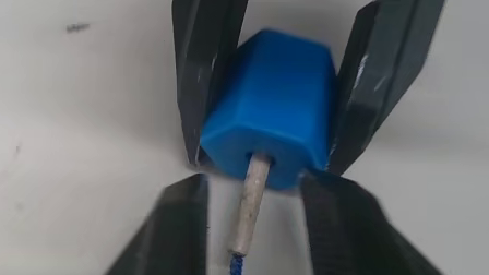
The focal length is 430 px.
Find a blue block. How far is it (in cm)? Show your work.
Location: (274, 105)
Opposite edges: (222, 94), (329, 125)
Span in the image = √((329 − 222)² + (125 − 94)²) = 111 px
True span ≈ 2.6 cm
Distance from the camera = focal length × true span / span in the image = 430 × 2.6 / 111 = 10.1 cm
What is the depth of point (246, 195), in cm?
10.1
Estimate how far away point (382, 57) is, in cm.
9.4
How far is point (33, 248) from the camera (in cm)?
10.4
